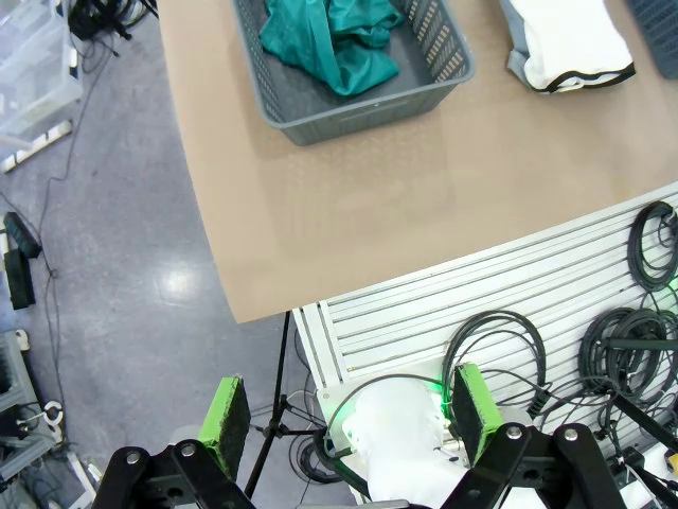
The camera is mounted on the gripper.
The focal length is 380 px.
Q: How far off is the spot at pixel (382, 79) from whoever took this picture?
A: 45 centimetres.
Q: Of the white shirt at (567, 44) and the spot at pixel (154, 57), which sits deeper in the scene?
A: The spot at pixel (154, 57).
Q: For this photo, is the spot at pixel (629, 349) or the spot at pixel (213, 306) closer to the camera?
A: The spot at pixel (629, 349).
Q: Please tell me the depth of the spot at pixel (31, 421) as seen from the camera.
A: 128 centimetres.
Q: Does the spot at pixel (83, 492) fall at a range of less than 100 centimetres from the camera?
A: No.
